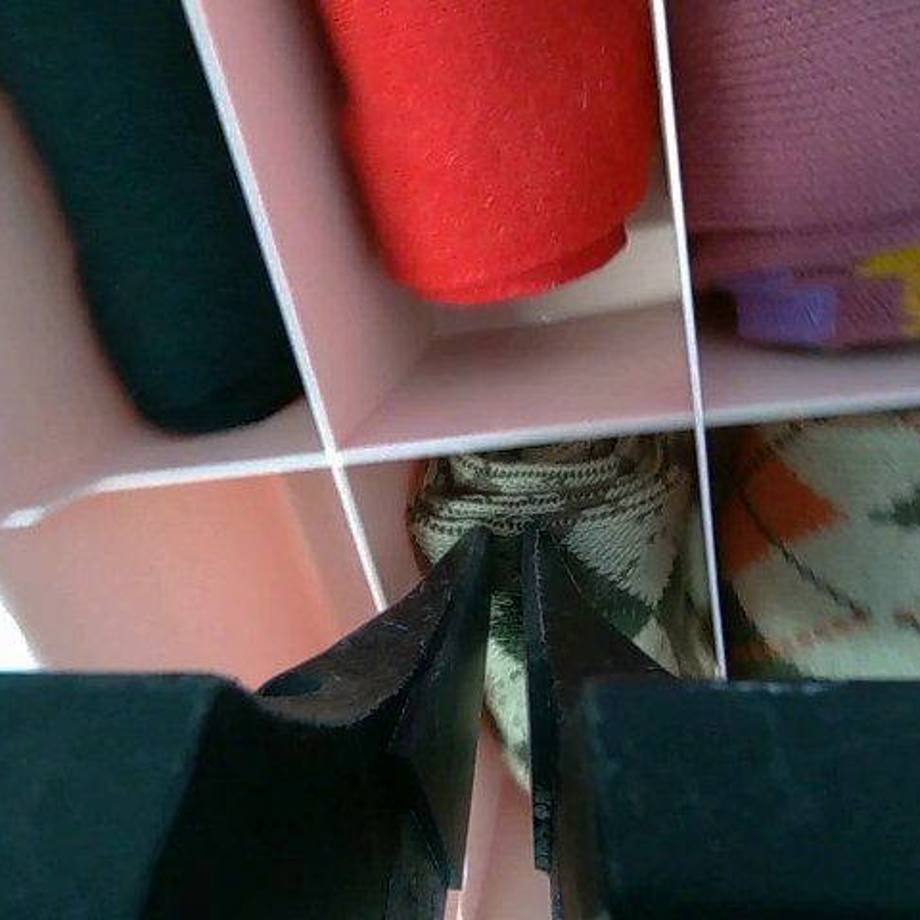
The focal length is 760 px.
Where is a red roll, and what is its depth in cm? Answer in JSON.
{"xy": [503, 115], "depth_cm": 11.5}
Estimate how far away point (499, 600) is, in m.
0.15
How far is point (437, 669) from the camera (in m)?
0.10
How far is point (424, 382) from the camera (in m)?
0.15
